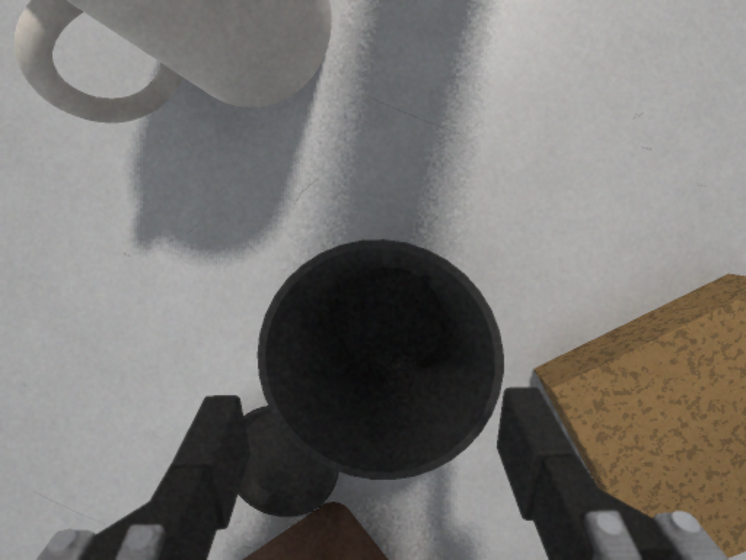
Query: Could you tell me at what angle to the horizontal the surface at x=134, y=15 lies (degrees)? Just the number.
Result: 90
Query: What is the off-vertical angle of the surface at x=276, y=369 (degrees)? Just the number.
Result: 10
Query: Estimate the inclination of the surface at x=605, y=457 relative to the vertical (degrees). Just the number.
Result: 90
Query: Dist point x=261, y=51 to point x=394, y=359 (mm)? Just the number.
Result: 154
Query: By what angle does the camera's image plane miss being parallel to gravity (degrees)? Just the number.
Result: 81
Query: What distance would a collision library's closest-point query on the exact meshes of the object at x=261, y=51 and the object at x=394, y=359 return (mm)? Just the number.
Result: 82
